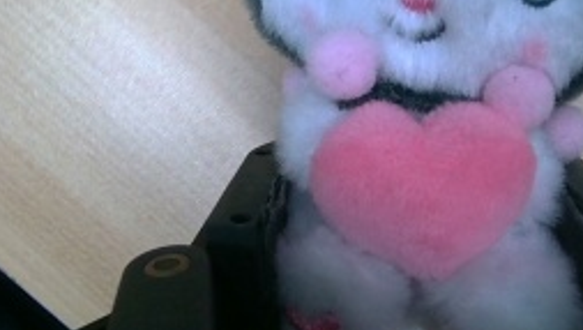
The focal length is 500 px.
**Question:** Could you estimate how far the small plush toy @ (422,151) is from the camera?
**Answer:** Around 2.3 inches.

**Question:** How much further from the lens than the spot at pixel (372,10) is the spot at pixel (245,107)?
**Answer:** Around 3.2 inches.

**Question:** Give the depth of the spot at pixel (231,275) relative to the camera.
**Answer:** Around 2.9 inches.

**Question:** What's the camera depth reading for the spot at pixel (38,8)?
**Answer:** Around 5.9 inches.

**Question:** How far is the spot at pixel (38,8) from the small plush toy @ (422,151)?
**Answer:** Around 5.2 inches.

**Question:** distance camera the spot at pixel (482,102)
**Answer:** Around 2.3 inches.

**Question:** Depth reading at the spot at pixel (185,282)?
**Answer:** Around 2.7 inches.

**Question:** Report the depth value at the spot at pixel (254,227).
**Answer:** Around 2.8 inches.

